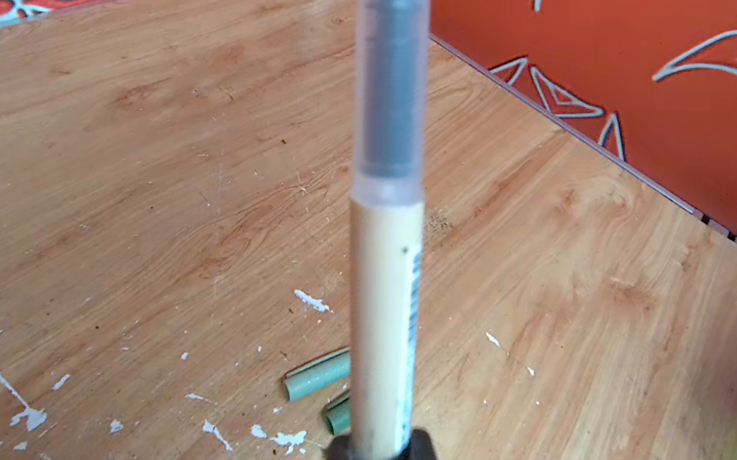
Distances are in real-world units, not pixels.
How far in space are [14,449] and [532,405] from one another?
315mm

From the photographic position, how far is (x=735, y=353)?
0.419 meters

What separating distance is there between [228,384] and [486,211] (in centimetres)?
26.5

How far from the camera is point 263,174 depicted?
0.430 meters

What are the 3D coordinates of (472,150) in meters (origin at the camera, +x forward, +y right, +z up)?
(0.511, 0.110, 0.081)

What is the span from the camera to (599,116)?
2.038ft

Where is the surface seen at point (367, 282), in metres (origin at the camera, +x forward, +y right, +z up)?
(0.081, 0.000, -0.008)

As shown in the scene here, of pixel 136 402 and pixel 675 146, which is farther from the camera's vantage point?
pixel 675 146

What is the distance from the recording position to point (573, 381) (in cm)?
37.3

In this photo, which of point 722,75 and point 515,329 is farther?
point 722,75

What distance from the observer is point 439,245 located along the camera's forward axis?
1.389 ft

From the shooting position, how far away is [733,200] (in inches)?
22.41

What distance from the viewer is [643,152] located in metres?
0.611

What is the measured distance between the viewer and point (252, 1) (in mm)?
600

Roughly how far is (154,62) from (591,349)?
0.473m

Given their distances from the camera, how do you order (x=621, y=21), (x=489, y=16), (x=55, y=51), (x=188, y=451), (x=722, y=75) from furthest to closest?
(x=489, y=16)
(x=621, y=21)
(x=722, y=75)
(x=55, y=51)
(x=188, y=451)

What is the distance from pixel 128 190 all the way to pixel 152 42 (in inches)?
7.79

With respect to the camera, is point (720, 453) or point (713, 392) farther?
point (713, 392)

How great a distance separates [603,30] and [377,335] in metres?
0.610

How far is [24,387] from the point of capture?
0.971 feet

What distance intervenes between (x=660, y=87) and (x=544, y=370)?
37.9cm

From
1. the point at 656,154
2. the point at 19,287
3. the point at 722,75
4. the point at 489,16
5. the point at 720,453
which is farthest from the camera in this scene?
the point at 489,16

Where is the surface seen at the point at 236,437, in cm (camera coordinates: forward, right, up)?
(30.4, -7.8, -11.3)
